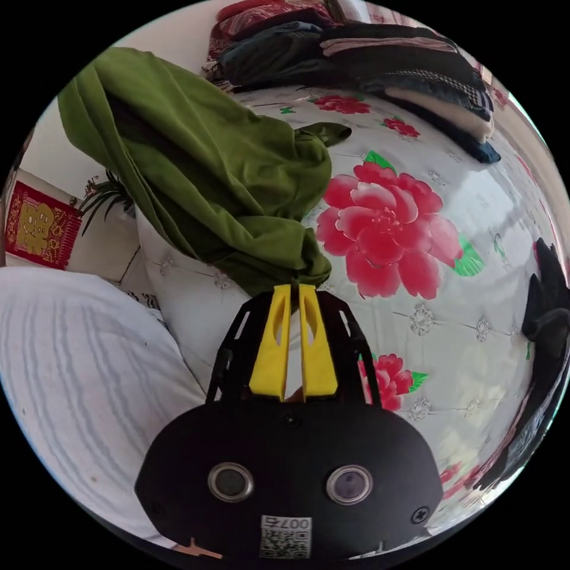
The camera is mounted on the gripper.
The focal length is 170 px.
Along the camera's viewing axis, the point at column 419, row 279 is 13.6cm out.
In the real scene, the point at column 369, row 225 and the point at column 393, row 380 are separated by 15.8cm, point to point.
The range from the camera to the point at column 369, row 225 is 15.6cm.
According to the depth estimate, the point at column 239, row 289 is 18.5cm from the camera.
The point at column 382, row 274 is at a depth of 14.6cm.
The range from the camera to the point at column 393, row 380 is 12.6cm.
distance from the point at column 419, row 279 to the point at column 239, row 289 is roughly 19.4cm
